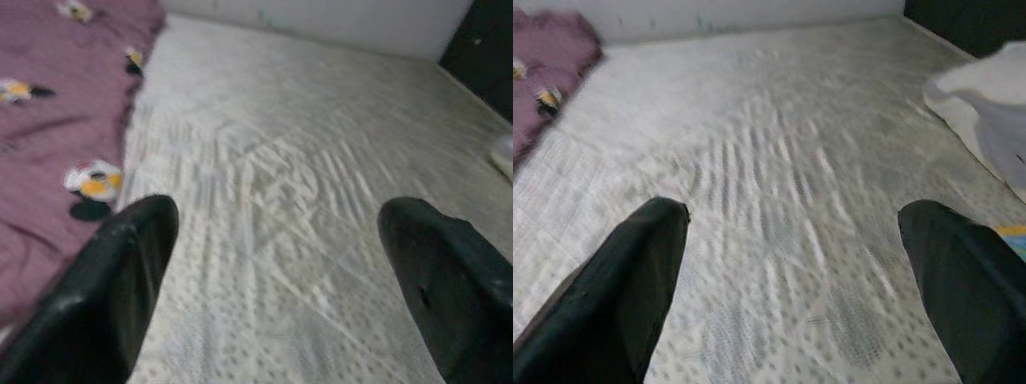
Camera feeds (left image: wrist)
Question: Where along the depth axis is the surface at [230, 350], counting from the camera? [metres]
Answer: I'd say 0.393 m.

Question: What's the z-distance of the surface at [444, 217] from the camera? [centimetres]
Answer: I'd estimate 8.1 cm.

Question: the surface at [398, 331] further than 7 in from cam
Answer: yes

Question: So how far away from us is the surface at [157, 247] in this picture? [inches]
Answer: Estimated at 3.4 in.

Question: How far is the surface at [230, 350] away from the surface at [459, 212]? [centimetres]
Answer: About 56.9 cm apart.

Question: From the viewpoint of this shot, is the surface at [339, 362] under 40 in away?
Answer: yes

